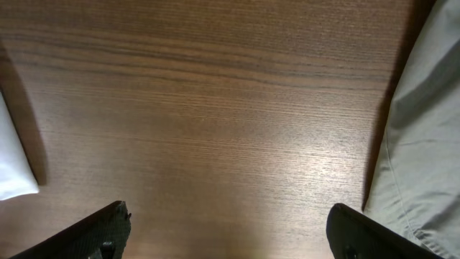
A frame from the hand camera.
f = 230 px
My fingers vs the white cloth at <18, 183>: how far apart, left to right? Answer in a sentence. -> The side offset from the fingertips to the white cloth at <18, 183> works out to 10.0 inches left.
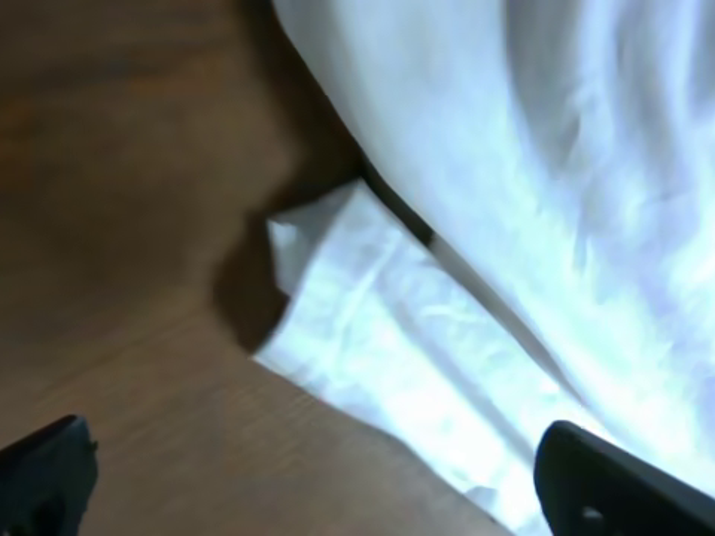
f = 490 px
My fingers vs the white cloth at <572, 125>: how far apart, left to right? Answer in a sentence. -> The side offset from the fingertips to the white cloth at <572, 125> works out to 3.3 inches right.
